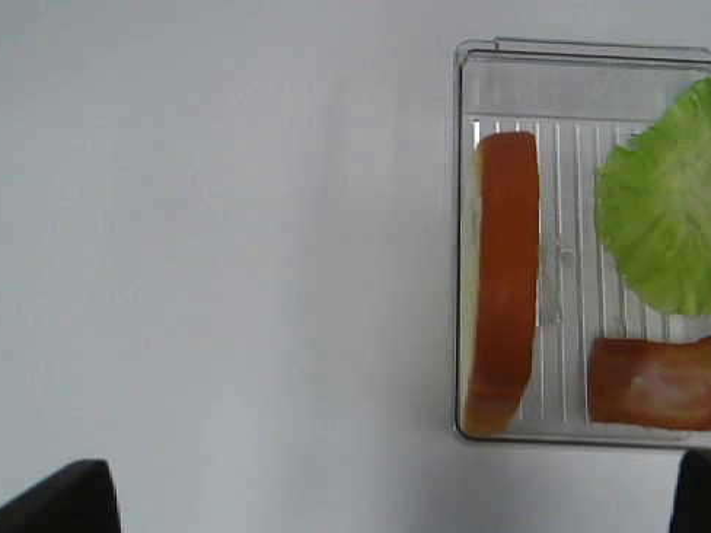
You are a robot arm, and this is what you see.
(1) How much further along its pointing direction must the tool tip go to reach the level of the slice at (503, 192), in mm?
Solution: 145 millimetres
(2) Estimate the straight-line distance from the gripper tips to the lettuce. Answer in mm.
Solution: 298 millimetres
(3) Relative to the gripper, how far over to the left or right is the slice at (503, 192), in mm?
Solution: Right: 40 millimetres
(4) I'm the arm. In my wrist camera, how far is the slice at (503, 192) above or below where I'm pointing, in mm?
Solution: Up: 25 millimetres
